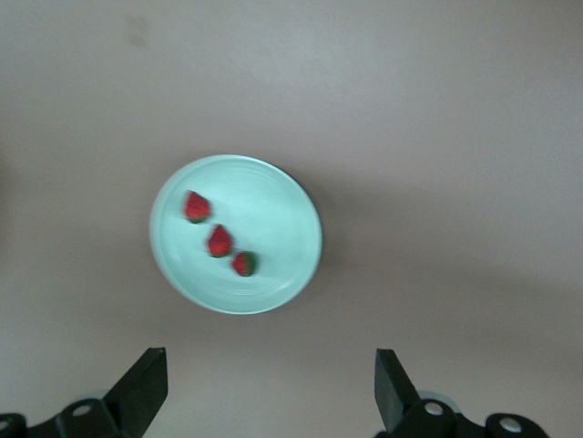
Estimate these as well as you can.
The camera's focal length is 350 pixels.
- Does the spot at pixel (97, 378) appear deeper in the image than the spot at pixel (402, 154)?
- yes
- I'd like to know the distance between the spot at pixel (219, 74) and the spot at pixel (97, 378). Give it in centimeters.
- 45.9 cm
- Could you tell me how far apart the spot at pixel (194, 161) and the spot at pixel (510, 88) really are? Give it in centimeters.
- 36.4 cm
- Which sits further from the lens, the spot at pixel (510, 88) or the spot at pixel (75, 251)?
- the spot at pixel (75, 251)
